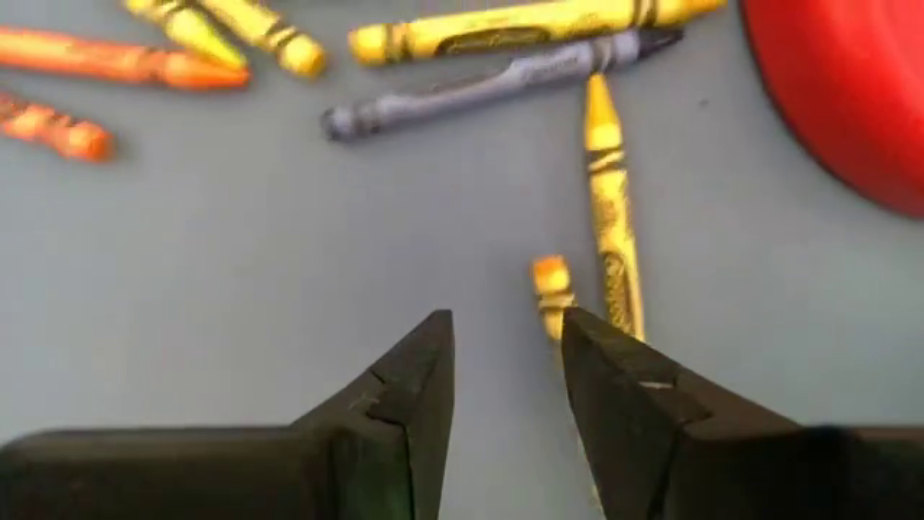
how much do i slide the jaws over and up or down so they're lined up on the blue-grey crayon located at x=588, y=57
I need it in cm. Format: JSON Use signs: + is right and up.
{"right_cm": 2.0, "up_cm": 6.1}
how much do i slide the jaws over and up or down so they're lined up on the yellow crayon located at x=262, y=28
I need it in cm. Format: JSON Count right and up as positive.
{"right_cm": -5.9, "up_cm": 6.8}
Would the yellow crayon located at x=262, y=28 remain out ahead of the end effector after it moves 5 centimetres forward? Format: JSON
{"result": false}
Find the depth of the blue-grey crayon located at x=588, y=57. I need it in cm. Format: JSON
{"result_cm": 11.4}
